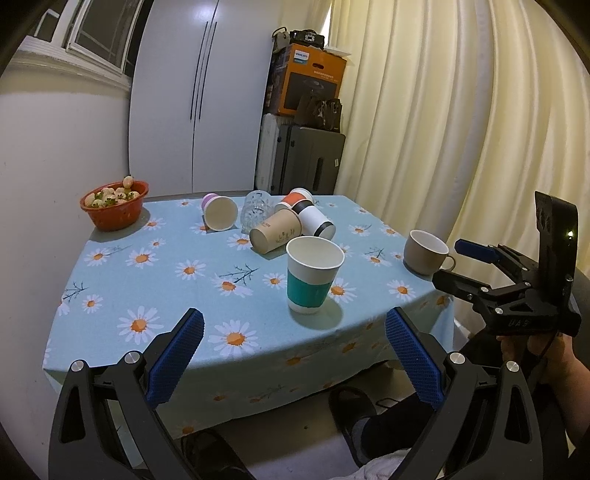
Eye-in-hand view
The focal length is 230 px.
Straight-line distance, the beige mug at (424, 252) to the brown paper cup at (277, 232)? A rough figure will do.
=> Approx. 30 cm
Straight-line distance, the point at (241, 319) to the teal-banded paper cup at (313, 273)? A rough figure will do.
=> Approx. 12 cm
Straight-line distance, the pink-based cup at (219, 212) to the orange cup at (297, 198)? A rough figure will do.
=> Approx. 19 cm
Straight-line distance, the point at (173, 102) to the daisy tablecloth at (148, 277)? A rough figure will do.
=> Approx. 148 cm
